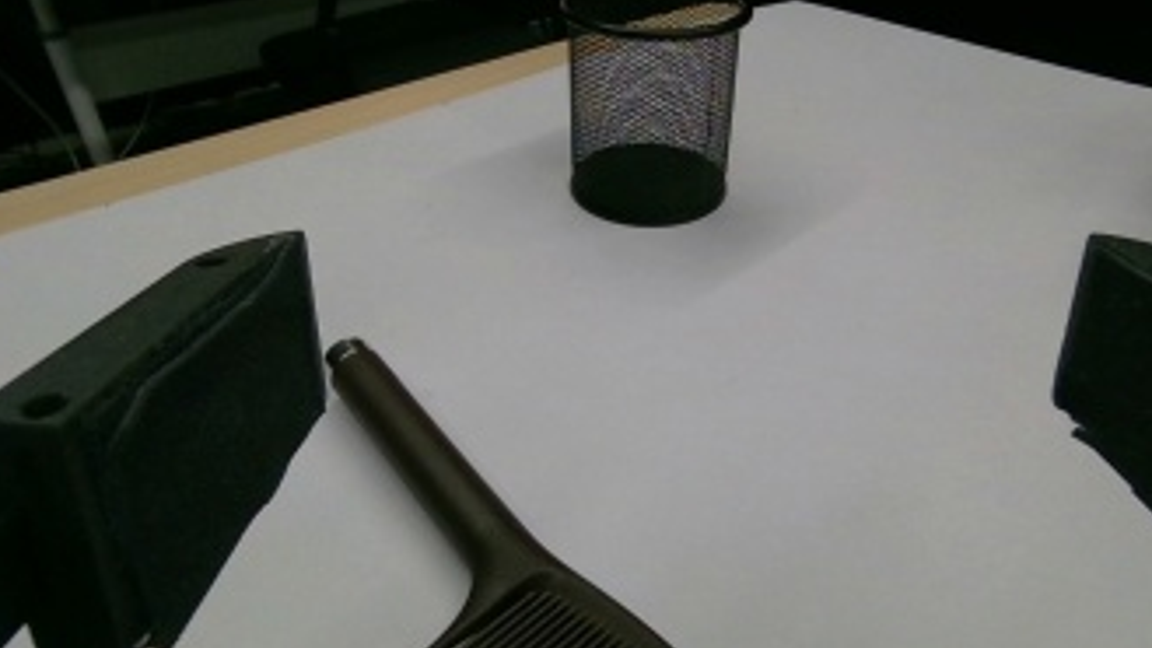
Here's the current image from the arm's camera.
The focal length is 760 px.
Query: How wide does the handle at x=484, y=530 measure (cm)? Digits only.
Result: 1.6
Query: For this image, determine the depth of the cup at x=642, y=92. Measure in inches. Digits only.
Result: 13.4
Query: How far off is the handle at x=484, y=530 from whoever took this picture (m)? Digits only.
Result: 0.213
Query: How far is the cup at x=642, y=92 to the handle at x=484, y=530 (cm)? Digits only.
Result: 20.2
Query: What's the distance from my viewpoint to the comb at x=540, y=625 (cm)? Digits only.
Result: 19.2
